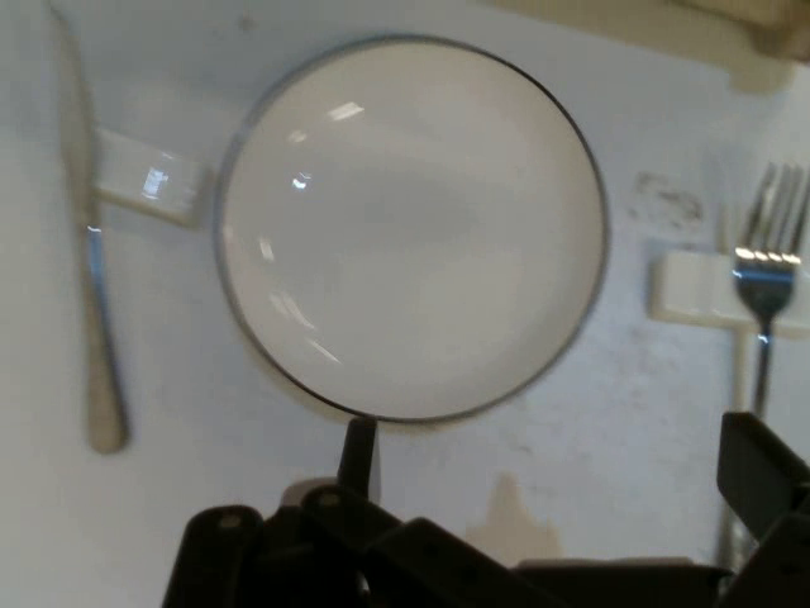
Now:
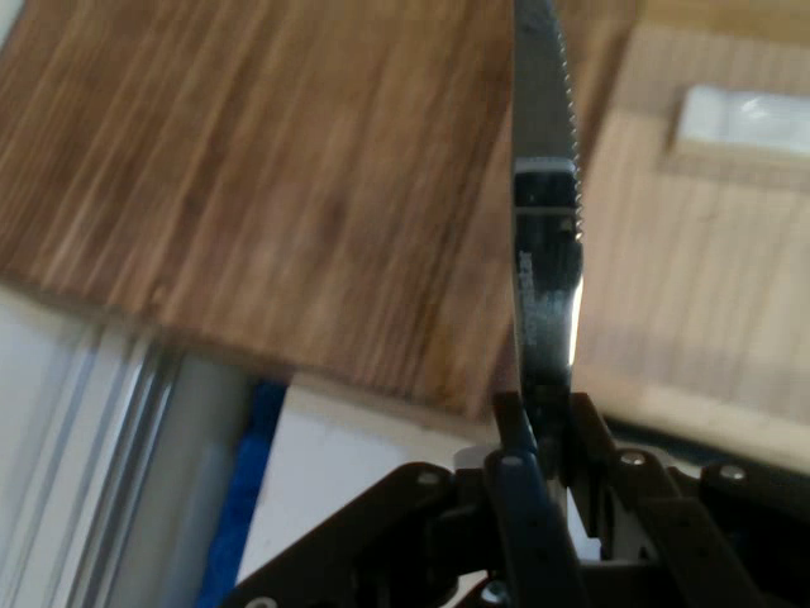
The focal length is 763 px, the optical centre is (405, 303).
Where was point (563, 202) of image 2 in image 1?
moved
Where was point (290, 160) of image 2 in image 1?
out of view
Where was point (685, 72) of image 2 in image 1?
out of view
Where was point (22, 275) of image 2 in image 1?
out of view
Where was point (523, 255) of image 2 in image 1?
moved
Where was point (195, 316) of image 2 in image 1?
out of view
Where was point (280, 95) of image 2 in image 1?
out of view
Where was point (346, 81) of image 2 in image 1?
out of view
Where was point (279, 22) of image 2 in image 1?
out of view
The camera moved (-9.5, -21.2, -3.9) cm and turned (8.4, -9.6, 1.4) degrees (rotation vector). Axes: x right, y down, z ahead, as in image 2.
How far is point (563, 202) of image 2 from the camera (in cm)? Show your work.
Match in image 1: it moved, so can't triangulate
Estimated depth ~ 16.2 cm
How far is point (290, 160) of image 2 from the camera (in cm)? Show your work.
Match in image 1: out of view, so can't triangulate
Estimated depth ~ 44.6 cm
